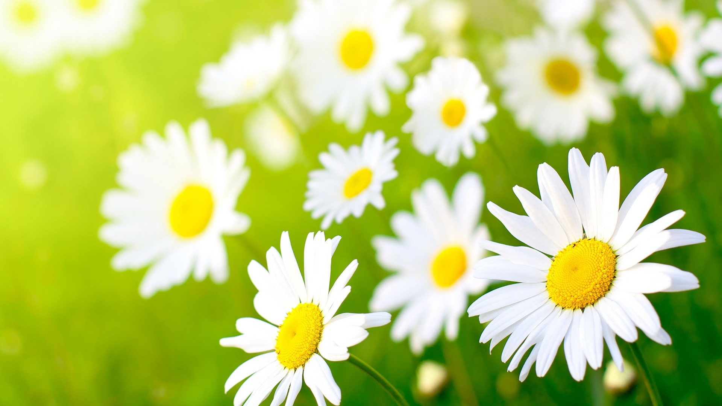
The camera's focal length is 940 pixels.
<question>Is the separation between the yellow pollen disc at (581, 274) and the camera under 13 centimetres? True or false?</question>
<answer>False</answer>
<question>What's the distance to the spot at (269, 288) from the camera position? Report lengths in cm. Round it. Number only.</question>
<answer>21</answer>
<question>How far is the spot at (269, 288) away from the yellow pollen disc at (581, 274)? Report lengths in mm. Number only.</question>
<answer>68</answer>
